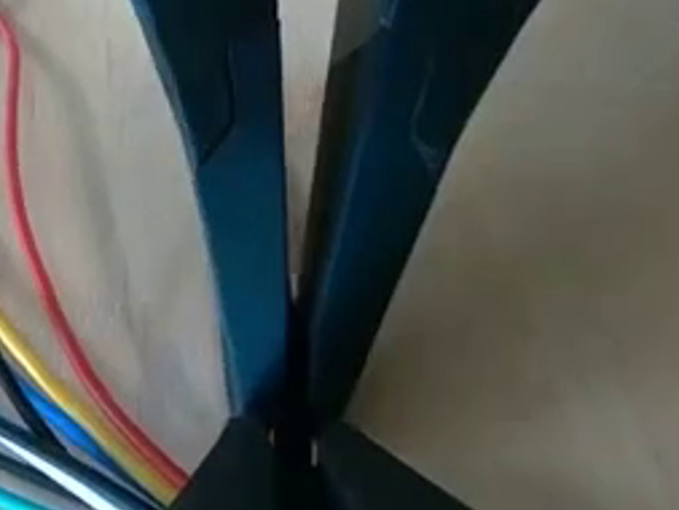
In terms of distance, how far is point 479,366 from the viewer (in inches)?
4.90

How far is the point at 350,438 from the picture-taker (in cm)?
9.8

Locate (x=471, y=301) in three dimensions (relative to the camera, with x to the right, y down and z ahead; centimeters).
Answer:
(1.9, 0.7, 13.1)

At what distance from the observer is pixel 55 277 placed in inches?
5.69

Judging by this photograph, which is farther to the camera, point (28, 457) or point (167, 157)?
point (167, 157)

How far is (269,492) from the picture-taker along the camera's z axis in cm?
8.2

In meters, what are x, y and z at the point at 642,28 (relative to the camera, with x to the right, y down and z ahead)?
(0.051, -0.038, 0.161)

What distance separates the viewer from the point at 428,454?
0.384ft

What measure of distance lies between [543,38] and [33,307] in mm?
101

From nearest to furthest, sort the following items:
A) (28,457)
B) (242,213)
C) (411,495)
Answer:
(411,495)
(242,213)
(28,457)

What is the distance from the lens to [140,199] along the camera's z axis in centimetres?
15.3

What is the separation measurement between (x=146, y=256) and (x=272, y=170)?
0.163 feet

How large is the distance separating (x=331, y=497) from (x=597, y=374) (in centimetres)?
5.1

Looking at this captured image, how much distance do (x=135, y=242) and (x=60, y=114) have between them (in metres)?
0.041

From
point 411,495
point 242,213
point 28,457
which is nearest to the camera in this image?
point 411,495

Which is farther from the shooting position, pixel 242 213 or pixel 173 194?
pixel 173 194

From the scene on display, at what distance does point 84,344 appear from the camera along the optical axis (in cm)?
13.5

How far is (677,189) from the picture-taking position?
0.139 meters

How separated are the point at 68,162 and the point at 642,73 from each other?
0.102 m

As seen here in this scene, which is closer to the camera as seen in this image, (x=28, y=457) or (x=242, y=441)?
(x=242, y=441)

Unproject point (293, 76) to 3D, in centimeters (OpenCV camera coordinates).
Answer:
(-0.9, -3.4, 16.7)

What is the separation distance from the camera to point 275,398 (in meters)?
0.110
